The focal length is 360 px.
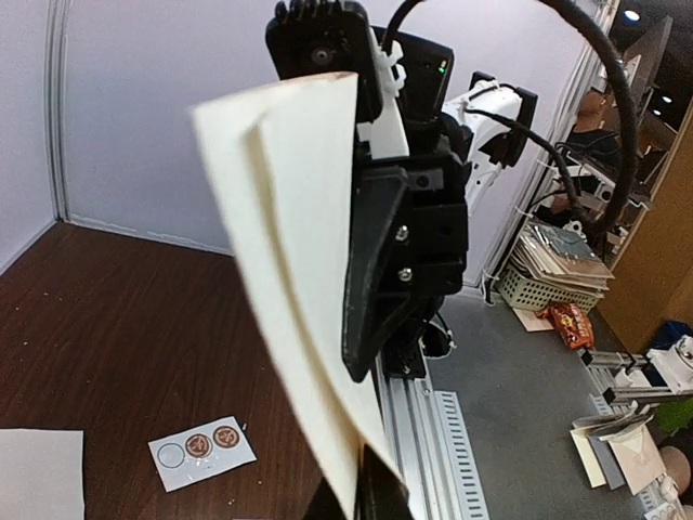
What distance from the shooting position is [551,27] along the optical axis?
0.516 m

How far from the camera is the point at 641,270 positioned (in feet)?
7.021

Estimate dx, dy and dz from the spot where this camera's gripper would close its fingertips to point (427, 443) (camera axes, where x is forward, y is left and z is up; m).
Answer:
(0.362, -0.096, -0.183)

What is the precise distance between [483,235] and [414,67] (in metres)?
0.632

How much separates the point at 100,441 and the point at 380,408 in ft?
1.248

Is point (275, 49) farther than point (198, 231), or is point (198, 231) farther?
point (198, 231)

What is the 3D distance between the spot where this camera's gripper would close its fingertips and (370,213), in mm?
85

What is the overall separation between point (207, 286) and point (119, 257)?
0.196m

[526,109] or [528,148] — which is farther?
[528,148]

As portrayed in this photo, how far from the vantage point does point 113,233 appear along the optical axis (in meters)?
0.641

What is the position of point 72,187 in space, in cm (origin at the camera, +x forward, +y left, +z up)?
(63.8, 64.3, 18.8)

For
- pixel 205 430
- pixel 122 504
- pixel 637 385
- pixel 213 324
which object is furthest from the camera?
pixel 637 385

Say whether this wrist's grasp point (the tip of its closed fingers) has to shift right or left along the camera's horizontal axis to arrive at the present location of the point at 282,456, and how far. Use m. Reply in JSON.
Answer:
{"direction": "left", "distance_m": 0.090}

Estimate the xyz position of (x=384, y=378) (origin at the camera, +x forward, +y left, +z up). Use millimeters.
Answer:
(540, -43, -164)

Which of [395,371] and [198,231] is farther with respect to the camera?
[198,231]

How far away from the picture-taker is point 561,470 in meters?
0.449

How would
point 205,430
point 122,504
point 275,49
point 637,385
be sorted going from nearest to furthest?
point 275,49
point 122,504
point 205,430
point 637,385

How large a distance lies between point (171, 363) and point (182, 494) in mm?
192

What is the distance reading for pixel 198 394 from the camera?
42.8cm

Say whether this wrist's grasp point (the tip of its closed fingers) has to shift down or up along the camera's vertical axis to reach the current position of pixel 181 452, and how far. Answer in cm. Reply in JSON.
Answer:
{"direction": "down", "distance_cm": 15.6}

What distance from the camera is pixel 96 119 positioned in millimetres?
569

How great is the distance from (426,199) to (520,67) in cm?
59.7

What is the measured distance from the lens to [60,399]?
1.116 ft

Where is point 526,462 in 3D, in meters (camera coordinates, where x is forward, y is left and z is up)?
(0.455, -0.255, -0.286)

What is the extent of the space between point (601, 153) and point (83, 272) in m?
1.002

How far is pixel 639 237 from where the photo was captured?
220.0 cm

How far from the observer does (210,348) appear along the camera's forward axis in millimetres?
496
